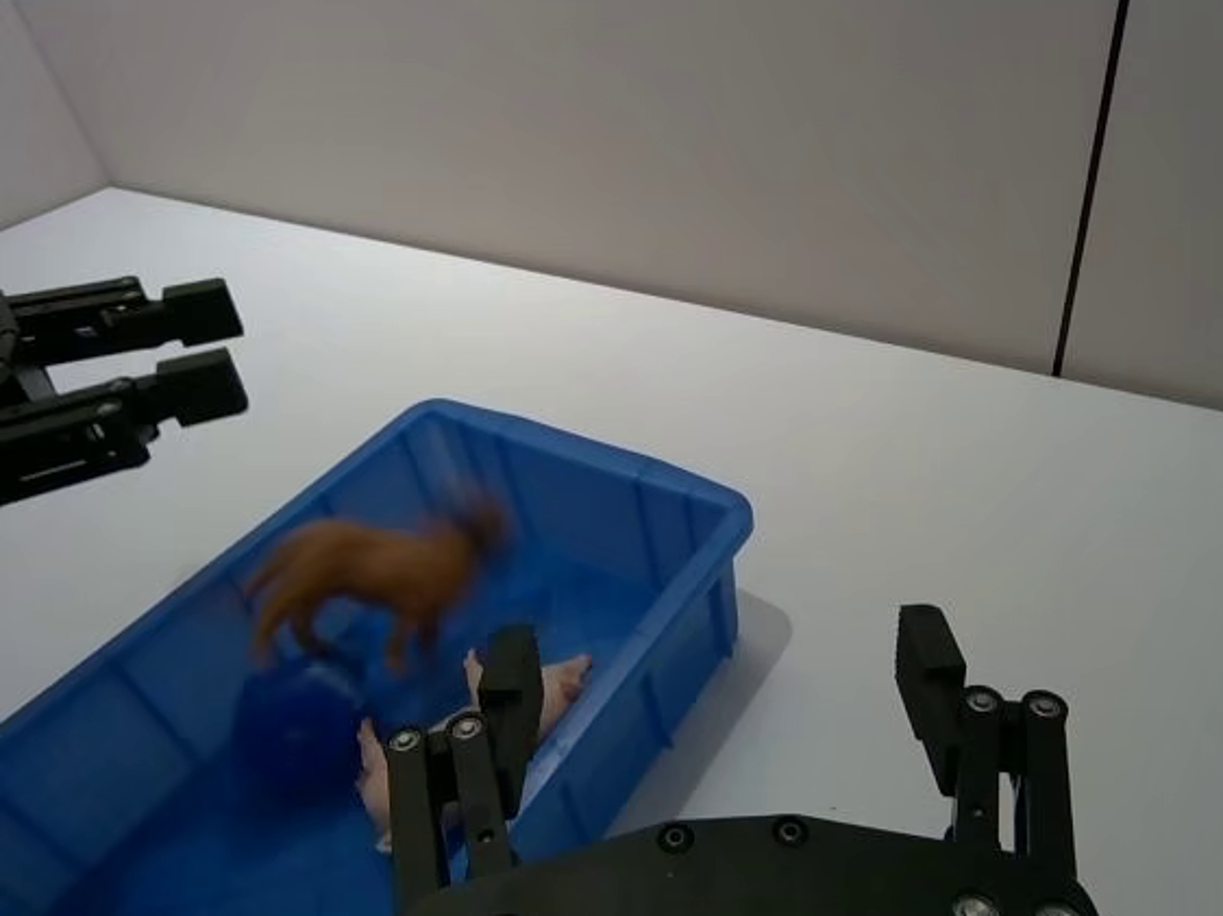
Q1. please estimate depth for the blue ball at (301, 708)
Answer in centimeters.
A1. 31.8 cm

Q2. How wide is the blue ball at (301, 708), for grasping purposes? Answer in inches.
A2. 1.8 in

